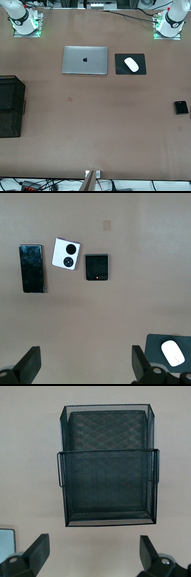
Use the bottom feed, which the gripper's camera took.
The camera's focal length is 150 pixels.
Which is more close to camera, point (x=167, y=518) or point (x=12, y=563)? point (x=12, y=563)
Which is more close to camera, point (x=51, y=402) or point (x=154, y=432)? point (x=154, y=432)
Which is more close to camera, point (x=148, y=479) or point (x=39, y=529)? point (x=148, y=479)
How far is point (x=39, y=529) located from point (x=51, y=402), in mm? Digits only. 450
Distance of point (x=104, y=456) from the lens, in mm? Digits only. 529
If I drew a straight line from point (x=104, y=456) to point (x=12, y=563), how long would it be, in mm? Digits only. 454
Distance from point (x=148, y=479) to point (x=167, y=518), in mm? Digits only. 202
